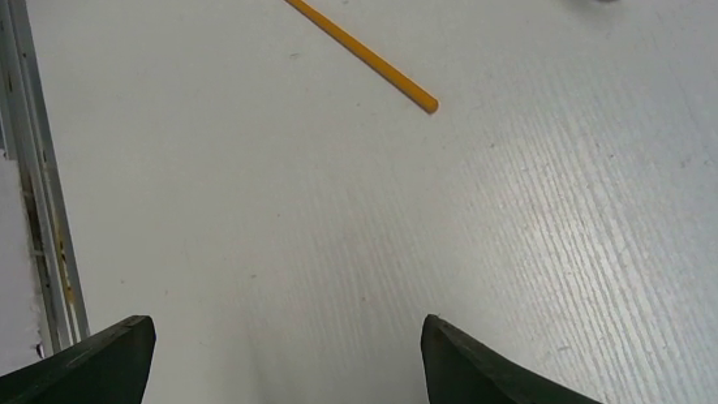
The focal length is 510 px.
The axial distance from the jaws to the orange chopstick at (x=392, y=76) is 198 mm.
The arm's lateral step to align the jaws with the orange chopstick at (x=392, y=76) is 55 mm right.
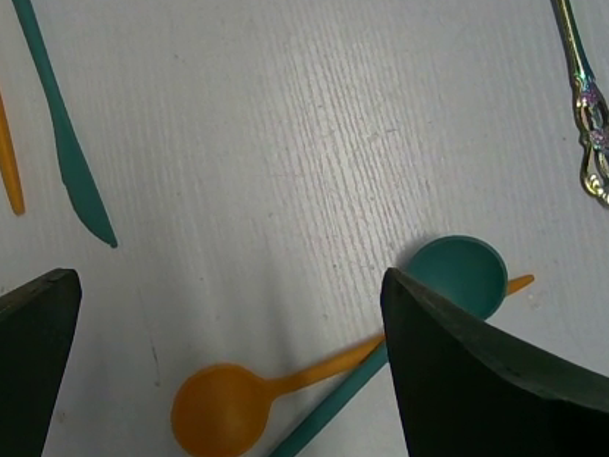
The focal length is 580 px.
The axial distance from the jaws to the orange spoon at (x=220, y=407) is 16 mm.
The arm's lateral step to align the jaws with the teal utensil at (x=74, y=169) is 79 mm left.
